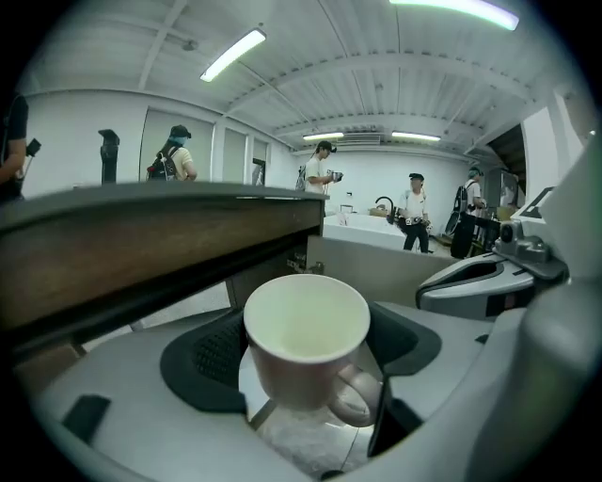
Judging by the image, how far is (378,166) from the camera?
161.00 inches

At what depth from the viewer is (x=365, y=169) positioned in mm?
4301

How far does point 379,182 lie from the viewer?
13.743ft

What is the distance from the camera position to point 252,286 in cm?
50.7

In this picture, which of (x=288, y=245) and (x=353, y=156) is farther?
(x=353, y=156)

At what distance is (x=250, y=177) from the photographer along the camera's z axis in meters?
3.785

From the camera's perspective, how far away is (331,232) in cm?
110.8

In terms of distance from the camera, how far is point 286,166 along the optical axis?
5.063 m

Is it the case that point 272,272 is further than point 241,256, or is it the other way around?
point 272,272

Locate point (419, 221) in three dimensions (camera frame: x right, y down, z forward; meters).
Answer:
(1.669, -0.226, 1.703)

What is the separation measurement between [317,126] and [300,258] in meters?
4.207

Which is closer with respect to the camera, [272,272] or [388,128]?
[272,272]

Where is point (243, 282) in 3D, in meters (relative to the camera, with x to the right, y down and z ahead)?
(-0.249, 0.187, 0.541)

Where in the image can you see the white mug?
(306, 330)

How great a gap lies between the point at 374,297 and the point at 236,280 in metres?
0.534

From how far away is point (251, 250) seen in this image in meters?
0.183

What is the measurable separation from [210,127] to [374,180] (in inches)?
193.96

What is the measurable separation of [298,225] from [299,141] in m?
5.686
